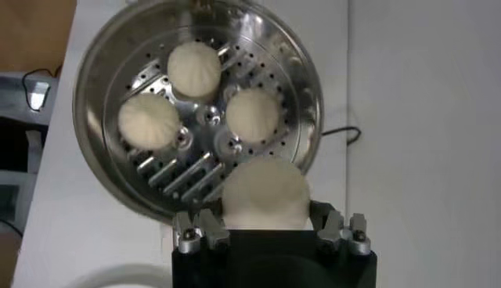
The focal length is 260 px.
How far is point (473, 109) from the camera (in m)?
0.311
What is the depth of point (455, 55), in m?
0.342
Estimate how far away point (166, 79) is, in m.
0.379
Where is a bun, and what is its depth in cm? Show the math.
Position in the image: (264, 196)
Opposite edges: (222, 193), (309, 193)
Apparent size = 309 - 222 = 87 px
Actual size ≈ 7.8 cm
Distance from the camera = focal length × actual size / apparent size = 260 × 7.8 / 87 = 23.3 cm
